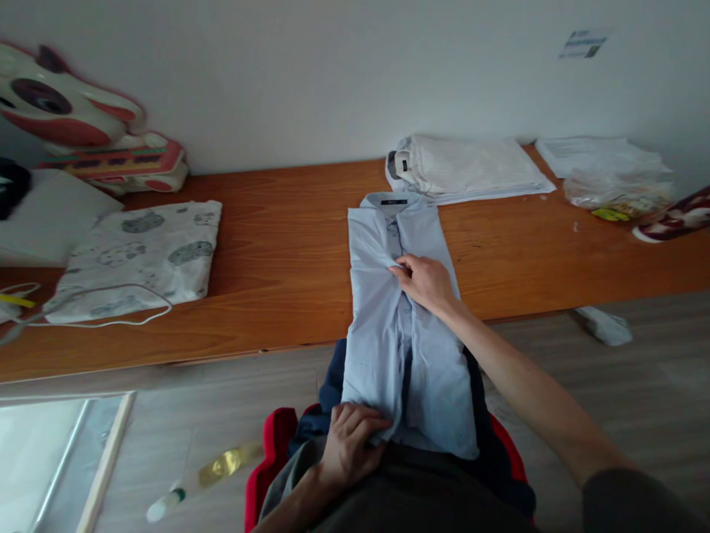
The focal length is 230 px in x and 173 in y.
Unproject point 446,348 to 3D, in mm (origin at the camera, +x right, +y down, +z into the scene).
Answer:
(155, 183, 370)

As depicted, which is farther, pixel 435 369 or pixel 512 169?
pixel 512 169

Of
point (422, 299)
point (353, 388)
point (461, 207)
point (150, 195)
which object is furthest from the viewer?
point (150, 195)

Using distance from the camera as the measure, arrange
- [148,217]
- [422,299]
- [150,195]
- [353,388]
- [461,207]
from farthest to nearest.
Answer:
1. [150,195]
2. [148,217]
3. [461,207]
4. [353,388]
5. [422,299]

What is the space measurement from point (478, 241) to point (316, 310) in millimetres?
373

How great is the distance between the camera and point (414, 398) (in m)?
0.39

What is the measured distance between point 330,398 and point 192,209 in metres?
0.62

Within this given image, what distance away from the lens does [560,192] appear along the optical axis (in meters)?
0.49

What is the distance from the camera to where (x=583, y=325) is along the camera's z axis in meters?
0.79

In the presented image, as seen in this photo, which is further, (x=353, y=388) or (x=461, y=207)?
(x=461, y=207)

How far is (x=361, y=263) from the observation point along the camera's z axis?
435 millimetres

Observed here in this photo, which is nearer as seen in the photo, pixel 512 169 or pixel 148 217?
pixel 512 169

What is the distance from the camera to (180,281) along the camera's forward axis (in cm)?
46.2

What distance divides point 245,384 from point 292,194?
2.998 ft

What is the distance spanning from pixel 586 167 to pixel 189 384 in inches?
58.34

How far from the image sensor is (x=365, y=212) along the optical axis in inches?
19.61

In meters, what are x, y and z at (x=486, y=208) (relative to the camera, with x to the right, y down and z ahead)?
(0.309, -0.179, 0.505)

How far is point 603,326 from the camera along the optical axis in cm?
76.8

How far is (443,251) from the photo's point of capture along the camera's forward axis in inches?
17.66

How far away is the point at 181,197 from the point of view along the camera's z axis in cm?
62.5

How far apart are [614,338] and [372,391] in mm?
1019

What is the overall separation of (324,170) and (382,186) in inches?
6.73

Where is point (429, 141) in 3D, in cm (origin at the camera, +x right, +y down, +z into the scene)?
(19.0, -41.3, 55.7)
